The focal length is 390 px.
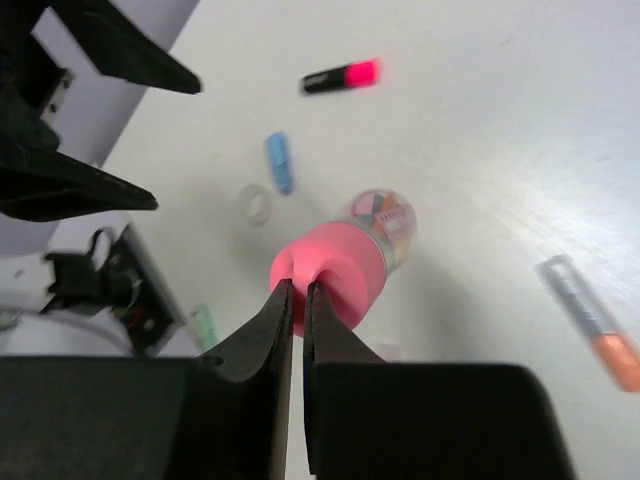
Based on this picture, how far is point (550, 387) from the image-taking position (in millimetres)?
338

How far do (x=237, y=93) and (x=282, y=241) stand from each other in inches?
9.85

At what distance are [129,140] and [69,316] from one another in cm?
36.0

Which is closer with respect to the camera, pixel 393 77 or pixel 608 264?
pixel 608 264

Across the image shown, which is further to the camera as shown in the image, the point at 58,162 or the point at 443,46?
the point at 443,46

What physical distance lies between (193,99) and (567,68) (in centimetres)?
52.9

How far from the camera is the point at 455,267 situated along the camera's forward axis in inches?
15.48

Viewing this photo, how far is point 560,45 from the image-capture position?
36.7 cm

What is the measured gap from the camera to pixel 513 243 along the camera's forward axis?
368mm

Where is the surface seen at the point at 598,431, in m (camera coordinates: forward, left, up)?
(0.317, -0.228, -0.152)

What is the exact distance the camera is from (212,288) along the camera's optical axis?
567 millimetres

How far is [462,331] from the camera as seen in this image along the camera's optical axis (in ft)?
1.252

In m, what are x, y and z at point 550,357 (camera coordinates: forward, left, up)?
(0.341, -0.202, -0.098)

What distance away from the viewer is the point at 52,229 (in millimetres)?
829

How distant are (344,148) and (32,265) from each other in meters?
0.427

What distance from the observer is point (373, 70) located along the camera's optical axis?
45.6 cm

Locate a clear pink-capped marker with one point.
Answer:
[340,270]

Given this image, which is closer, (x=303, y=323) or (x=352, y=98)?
(x=303, y=323)
